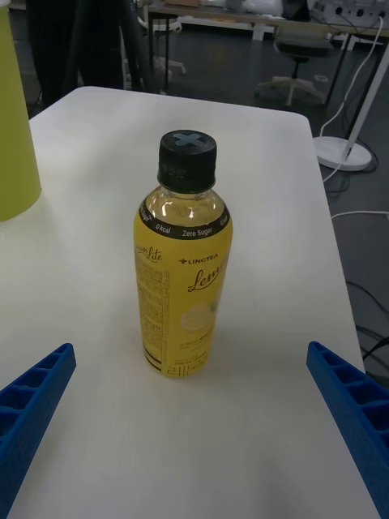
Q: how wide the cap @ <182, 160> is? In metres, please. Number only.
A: 0.03
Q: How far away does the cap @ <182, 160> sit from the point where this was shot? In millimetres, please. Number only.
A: 157
